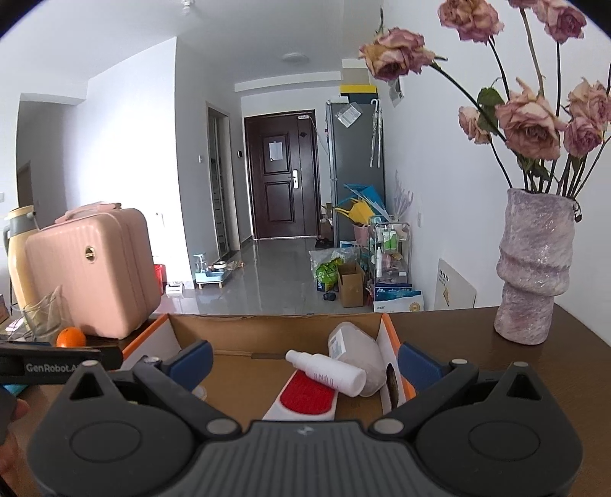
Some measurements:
(1) What's the depth of the red-and-white brush @ (x=306, y=398) in this frame? Tell me briefly.
Solution: 0.25 metres from the camera.
(2) What's the depth of the spot at pixel (x=190, y=275) in this frame? Tell me briefly.
Solution: 2.76 metres from the camera.
(3) What's the depth of the white spray bottle @ (x=327, y=372) in this frame? Tell me briefly.
Solution: 0.27 metres from the camera.
(4) What's the depth of the spot at pixel (x=166, y=168) in this frame? Tell me briefly.
Solution: 2.39 metres from the camera.
(5) What's the depth of the frosted bottle @ (x=355, y=356) in this frame? Tell me briefly.
Solution: 0.30 metres from the camera.
(6) What's the depth of the spot at pixel (x=434, y=265) in this frame? Tell me briefly.
Solution: 1.44 metres from the camera.
(7) At what distance from the camera does the spot at pixel (x=214, y=94) appear? Tell me briefly.
Solution: Close to 3.04 metres.
